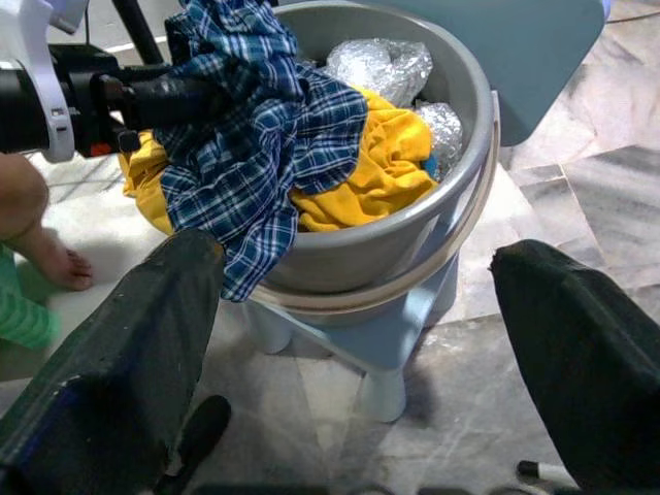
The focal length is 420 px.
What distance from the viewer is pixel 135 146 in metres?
0.284

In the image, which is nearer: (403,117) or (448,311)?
(403,117)

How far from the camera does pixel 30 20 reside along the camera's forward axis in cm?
21.7

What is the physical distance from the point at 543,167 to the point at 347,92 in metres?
0.878

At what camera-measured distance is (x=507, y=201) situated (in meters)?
1.009

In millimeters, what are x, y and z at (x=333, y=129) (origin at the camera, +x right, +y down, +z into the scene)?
(4, -94, 348)

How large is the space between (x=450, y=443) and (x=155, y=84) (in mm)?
736

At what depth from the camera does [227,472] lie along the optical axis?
2.493 feet

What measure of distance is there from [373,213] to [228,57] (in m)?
0.163

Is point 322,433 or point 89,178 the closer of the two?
point 322,433

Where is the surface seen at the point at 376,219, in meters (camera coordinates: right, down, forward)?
(0.040, -0.020, 0.349)

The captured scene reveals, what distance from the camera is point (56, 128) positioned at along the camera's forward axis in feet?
0.777

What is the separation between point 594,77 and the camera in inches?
47.37

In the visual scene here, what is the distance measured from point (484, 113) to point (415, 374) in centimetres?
57.5

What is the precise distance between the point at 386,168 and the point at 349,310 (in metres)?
0.146

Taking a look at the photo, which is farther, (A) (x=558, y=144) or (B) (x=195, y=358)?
(A) (x=558, y=144)

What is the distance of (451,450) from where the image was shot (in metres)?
0.741

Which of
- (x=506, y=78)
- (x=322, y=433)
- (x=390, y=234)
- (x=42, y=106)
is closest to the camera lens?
(x=42, y=106)

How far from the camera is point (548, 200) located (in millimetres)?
1002

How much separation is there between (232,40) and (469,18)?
263 millimetres

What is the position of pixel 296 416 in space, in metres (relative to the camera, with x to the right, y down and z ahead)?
(-0.061, 0.329, 0.800)

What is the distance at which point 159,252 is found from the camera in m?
0.084

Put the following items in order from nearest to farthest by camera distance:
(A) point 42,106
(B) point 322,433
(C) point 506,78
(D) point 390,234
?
1. (A) point 42,106
2. (D) point 390,234
3. (C) point 506,78
4. (B) point 322,433
